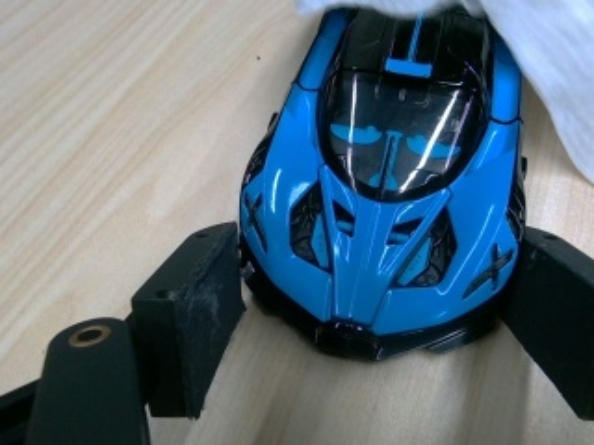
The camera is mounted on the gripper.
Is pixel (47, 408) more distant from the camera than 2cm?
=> Yes
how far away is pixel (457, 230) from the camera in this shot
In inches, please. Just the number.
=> 3.1
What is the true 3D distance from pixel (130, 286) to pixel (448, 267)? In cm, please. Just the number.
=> 8.8
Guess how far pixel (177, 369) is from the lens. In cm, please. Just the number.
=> 6.7
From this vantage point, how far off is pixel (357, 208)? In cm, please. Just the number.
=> 8.3
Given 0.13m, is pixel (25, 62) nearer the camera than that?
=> No
